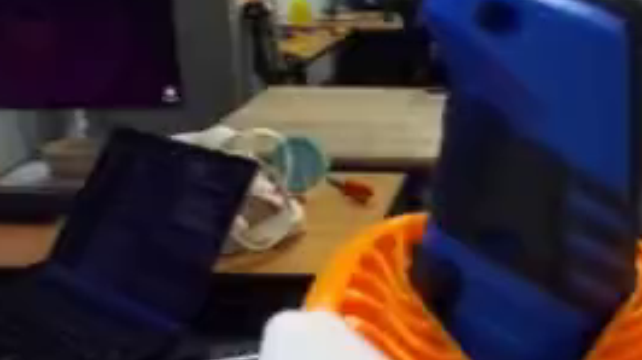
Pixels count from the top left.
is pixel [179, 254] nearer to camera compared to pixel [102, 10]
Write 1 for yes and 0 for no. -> 1
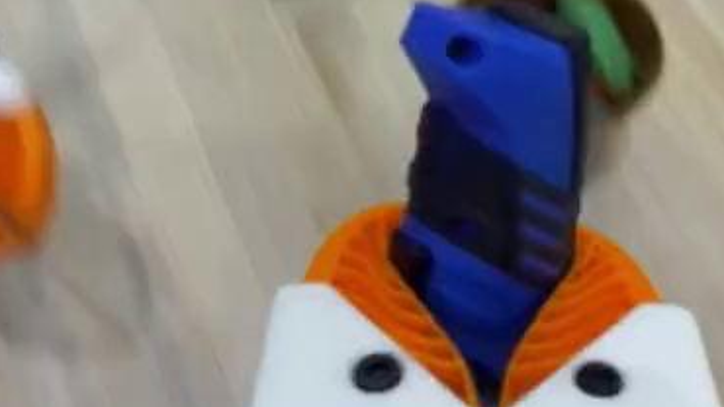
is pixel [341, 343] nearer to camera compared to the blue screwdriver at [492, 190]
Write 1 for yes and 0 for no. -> 1
